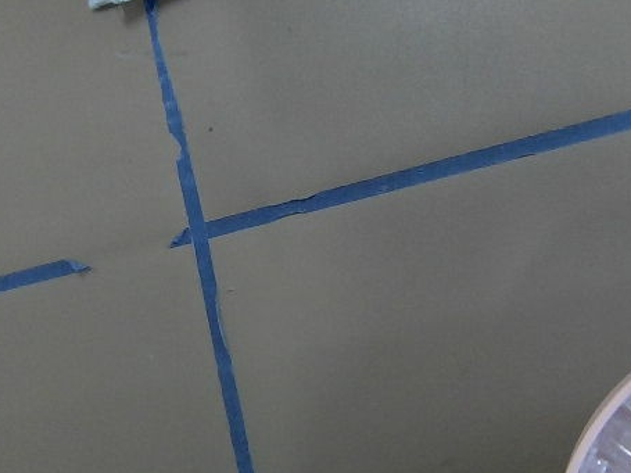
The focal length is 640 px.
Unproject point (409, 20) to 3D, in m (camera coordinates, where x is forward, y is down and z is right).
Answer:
(0.355, -0.121, 0.053)

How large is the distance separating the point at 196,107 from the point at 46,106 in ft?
0.331

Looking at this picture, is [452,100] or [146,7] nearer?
[452,100]

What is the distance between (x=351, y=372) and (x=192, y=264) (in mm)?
113

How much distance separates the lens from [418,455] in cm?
34.7

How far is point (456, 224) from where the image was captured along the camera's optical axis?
345 mm

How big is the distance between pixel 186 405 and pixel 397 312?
0.449ft

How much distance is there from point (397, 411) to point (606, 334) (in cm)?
11.8

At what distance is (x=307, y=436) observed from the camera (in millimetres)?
363

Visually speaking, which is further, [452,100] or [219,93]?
[219,93]

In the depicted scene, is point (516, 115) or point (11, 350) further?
point (11, 350)

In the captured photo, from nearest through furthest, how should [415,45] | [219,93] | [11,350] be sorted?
[415,45], [219,93], [11,350]

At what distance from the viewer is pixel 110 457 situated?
395 millimetres

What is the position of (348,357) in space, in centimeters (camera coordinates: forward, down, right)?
(35.8, 6.7, 1.9)

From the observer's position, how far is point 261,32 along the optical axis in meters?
0.378

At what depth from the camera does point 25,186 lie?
41.5cm

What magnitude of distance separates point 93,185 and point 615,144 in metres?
0.302

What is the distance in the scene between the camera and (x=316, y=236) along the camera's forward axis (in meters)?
0.365

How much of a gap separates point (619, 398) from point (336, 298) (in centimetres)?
16.6

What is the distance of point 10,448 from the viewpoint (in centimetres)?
41.3

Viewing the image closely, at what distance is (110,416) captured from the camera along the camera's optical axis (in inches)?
15.58

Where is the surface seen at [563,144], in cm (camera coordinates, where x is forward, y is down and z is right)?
(33.1, -4.9, 13.1)

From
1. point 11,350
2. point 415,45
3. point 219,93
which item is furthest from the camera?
point 11,350
